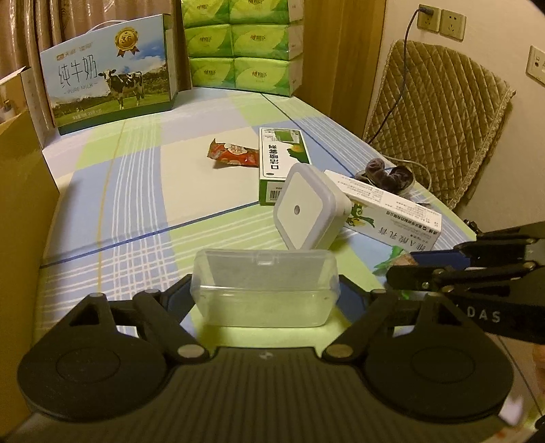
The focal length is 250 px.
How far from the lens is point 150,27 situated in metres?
0.324

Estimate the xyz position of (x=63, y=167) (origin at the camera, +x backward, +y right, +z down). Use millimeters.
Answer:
(-312, -331, -81)

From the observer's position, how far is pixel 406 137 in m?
0.680

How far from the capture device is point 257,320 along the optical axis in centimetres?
15.4

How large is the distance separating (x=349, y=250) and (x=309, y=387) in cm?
18.4

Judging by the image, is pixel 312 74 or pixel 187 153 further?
pixel 312 74

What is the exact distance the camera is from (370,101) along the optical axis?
0.844 m

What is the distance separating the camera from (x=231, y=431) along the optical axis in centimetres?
3.4

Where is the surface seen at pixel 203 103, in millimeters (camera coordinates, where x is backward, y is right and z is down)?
(-474, -127, -232)

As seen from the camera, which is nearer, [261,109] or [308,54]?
[261,109]

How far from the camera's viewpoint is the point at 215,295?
126 mm

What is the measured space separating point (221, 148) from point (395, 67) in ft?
2.232

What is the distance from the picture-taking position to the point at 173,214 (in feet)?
0.803

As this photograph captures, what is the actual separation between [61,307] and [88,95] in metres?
0.421

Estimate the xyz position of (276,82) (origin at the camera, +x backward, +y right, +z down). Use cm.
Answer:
(-48.8, 2.2, -28.6)

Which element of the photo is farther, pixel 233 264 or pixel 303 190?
pixel 303 190

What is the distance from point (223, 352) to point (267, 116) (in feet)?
1.398

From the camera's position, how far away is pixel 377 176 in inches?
10.09

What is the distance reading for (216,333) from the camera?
0.161 m

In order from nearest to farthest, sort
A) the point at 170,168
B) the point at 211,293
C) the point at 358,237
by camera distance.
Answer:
the point at 211,293, the point at 358,237, the point at 170,168

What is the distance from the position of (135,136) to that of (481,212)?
36.02 inches

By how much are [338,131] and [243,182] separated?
0.206 meters

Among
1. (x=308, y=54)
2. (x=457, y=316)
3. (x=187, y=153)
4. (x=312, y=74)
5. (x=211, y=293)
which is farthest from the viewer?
(x=312, y=74)
